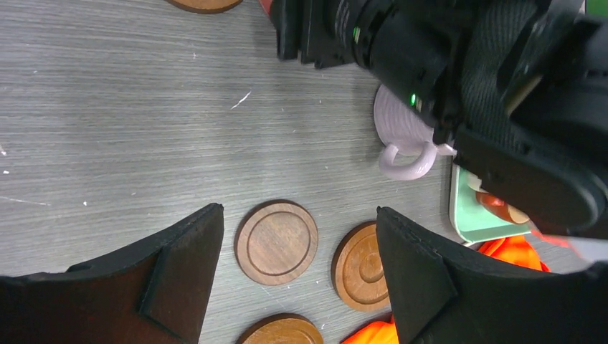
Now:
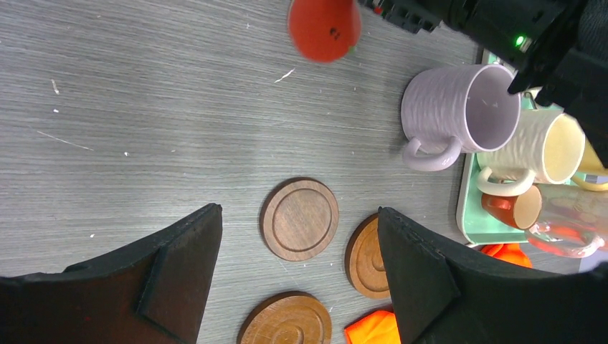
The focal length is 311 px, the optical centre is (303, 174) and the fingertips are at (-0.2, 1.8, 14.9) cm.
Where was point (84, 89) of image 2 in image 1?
[32, 147]
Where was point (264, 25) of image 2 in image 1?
[211, 52]
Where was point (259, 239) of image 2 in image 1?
[236, 267]
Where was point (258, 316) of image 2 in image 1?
[246, 342]
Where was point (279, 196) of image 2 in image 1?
[251, 222]
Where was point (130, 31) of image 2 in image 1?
[70, 82]
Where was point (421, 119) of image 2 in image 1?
[393, 125]
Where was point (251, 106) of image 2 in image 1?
[210, 137]
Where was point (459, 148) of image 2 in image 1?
[434, 154]
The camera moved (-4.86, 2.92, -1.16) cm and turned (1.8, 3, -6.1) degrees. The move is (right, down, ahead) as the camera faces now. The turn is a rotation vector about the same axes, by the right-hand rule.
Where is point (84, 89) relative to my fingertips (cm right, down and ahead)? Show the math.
In image 1: (32, 147)
Lens distortion: small
Corrected for the turn = (32, 147) rotated by (-1.8, -3, 6.1) degrees = (7, 125)
Disparity in x = 7 - 84 = -77 px
Pixels from centre = 7 - 303 = -296 px
Depth = (focal length · move right - pixels from centre · move ahead) / disparity = (311 · (-4.86) - (-296) · (-1.16)) / (-77) = (-1511.46 - 343.36) / (-77) = -1854.82 / (-77) = 24.1 cm
Right of the camera ≈ -17.2 cm
Down from the camera ≈ -6.6 cm
From the fingertips = (right, down, depth) - fingertips = (-17.2, -6.6, 24.1) - (-0.2, 1.8, 14.9) = (-17.0, -8.4, 9.2) cm
Between the fingers? no
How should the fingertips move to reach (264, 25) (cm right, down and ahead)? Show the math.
In image 1: (211, 52)
Lens distortion: small
Corrected for the turn = (211, 52) rotated by (-1.8, -3, 6.1) degrees = (207, 51)
Disparity in x = 207 - 264 = -57 px
Pixels from centre = 207 - 303 = -96 px
Depth = (focal length · move right - pixels from centre · move ahead) / disparity = (311 · (-4.86) - (-96) · (-1.16)) / (-57) = (-1511.46 - 111.36) / (-57) = -1622.82 / (-57) = 28.5 cm
Right of the camera = (x - centre x) · depth / focal length = (264 - 303) · 28.5 / 311 = -3.6 cm
Down from the camera = (y - centre y) · depth / focal length = (25 - 174) · 28.5 / 311 = -13.7 cm
From the fingertips = (right, down, depth) - fingertips = (-3.6, -13.7, 28.5) - (-0.2, 1.8, 14.9) = (-3.4, -15.5, 13.6) cm
Between the fingers? no
